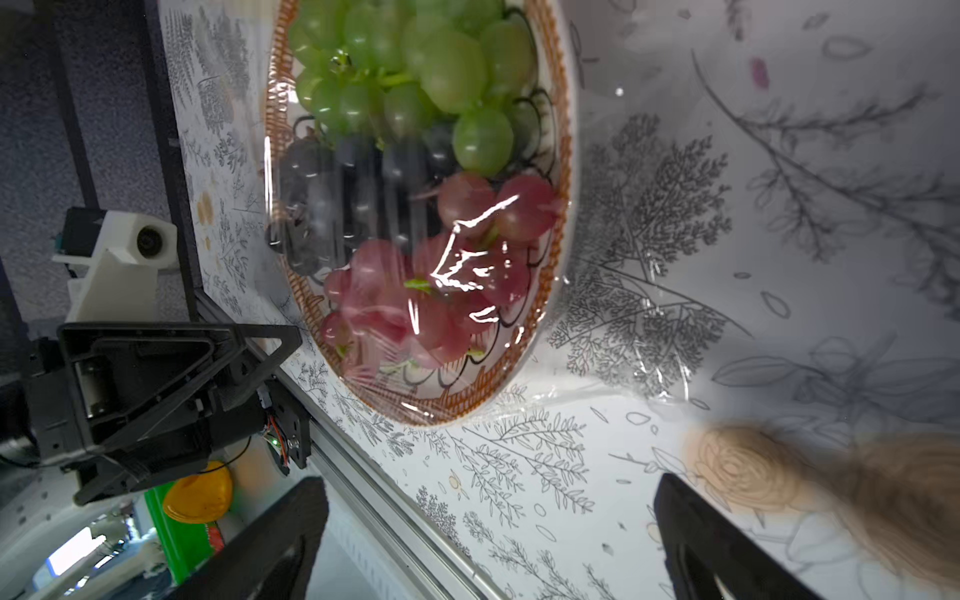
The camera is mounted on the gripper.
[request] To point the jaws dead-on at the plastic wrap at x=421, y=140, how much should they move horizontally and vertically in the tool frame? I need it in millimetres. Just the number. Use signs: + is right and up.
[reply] (-23, 83)
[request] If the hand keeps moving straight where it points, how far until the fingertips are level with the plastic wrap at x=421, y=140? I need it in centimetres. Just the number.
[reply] 6.5
